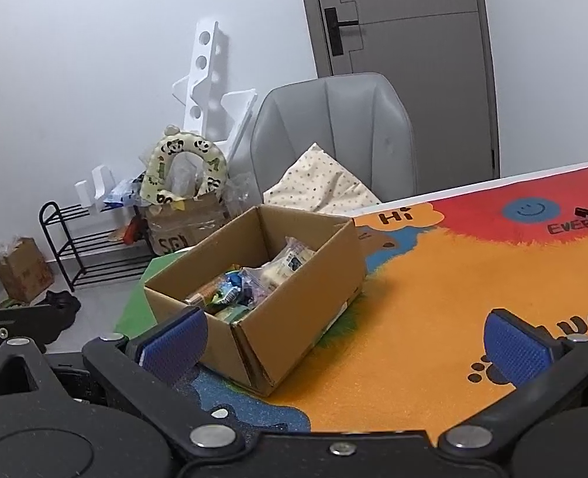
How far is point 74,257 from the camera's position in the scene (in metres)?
2.438

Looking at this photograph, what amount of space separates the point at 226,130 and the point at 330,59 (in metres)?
0.606

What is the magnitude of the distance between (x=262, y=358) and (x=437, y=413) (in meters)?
0.165

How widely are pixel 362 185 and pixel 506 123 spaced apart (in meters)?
1.180

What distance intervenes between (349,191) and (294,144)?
0.218m

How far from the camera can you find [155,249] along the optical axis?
7.189 feet

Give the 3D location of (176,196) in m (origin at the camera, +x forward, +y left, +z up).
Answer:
(1.941, 0.538, 0.188)

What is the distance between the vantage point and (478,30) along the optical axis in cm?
185.5

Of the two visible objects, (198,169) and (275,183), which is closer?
(275,183)

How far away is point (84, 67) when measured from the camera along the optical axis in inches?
77.60

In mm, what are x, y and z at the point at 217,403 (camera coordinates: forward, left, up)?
(422, 81, -168)

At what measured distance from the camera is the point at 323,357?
451mm

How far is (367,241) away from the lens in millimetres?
652

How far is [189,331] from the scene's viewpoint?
120 millimetres

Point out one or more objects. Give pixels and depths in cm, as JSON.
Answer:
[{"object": "open cardboard box", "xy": [298, 294], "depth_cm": 42.3}]

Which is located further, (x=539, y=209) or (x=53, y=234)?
(x=53, y=234)

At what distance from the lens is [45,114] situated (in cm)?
207.6

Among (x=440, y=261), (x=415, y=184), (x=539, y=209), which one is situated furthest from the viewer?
(x=415, y=184)
